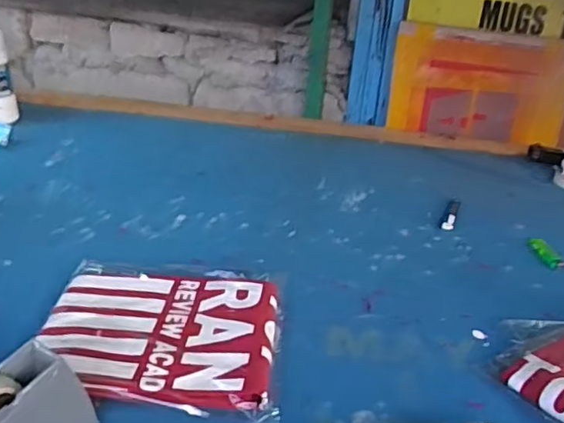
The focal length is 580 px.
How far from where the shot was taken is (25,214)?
2.880ft

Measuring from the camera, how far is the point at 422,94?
1420 millimetres

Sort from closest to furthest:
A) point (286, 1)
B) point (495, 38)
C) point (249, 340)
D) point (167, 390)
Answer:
point (167, 390), point (249, 340), point (495, 38), point (286, 1)

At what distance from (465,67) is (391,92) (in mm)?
192

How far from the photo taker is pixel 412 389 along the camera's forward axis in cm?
59.2

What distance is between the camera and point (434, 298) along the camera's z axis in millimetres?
745

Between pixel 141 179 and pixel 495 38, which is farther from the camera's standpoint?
pixel 495 38

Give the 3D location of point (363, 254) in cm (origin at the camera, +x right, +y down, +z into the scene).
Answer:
(12.0, 6.3, 83.6)

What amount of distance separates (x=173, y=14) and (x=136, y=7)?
90mm

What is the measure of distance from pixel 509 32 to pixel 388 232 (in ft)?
2.465

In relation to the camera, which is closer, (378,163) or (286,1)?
(378,163)

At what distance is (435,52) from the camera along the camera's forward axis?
1354 mm

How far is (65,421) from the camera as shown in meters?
0.485

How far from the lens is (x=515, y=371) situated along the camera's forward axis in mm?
602

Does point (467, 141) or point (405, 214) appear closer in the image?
point (405, 214)

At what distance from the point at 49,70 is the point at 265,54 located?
554 mm

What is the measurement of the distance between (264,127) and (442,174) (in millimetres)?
425

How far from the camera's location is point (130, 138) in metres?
1.182

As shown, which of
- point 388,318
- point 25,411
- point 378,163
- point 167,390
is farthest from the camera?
point 378,163

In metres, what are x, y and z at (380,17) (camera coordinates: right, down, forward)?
(0.245, -0.477, 1.425)

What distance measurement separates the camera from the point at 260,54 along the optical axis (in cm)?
151.1

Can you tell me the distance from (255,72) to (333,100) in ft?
0.699

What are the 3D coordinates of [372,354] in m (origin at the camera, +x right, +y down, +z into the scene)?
(0.102, 0.158, 0.637)
